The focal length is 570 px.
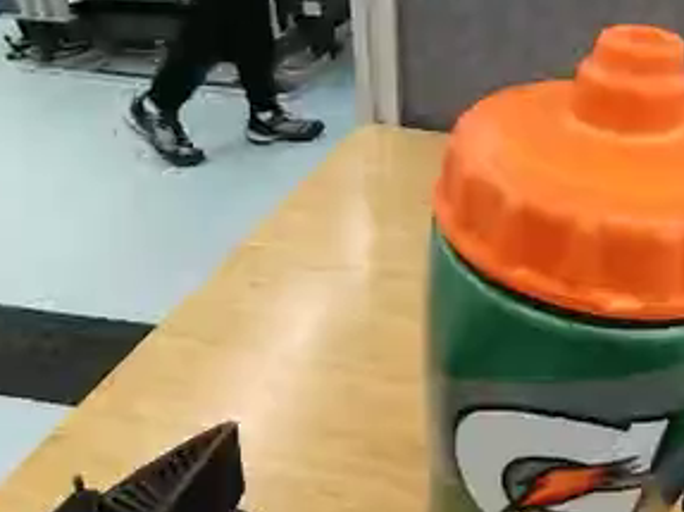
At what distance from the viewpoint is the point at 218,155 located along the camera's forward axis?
228.6 cm

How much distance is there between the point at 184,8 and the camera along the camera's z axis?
2.708 m

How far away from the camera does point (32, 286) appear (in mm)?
1700

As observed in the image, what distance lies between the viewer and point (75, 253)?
1.818 metres

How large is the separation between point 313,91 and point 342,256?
245.2 centimetres

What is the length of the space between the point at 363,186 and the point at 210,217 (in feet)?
4.759

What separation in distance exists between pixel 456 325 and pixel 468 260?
1.5 cm

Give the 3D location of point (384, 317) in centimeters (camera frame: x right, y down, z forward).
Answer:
(2.9, 4.2, 38.1)

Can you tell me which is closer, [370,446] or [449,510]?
[449,510]

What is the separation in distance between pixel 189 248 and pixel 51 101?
1.511 m

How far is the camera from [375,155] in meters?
0.593

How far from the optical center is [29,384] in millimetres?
1392

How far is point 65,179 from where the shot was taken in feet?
7.277

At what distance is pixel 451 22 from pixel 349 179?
0.699 feet

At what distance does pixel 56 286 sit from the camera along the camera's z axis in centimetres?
169.0

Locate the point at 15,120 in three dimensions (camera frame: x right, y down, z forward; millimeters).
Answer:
(-1308, -541, 2714)

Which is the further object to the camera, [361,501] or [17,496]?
[17,496]

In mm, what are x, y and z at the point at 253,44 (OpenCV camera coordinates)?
(-279, -708, 2099)

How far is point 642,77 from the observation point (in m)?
0.103

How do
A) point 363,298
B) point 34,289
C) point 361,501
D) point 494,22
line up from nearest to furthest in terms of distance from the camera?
point 361,501 → point 363,298 → point 494,22 → point 34,289

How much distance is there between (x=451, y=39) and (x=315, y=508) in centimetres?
51.4

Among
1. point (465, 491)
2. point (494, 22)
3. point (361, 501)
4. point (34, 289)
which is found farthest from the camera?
point (34, 289)

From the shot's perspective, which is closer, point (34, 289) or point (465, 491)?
point (465, 491)
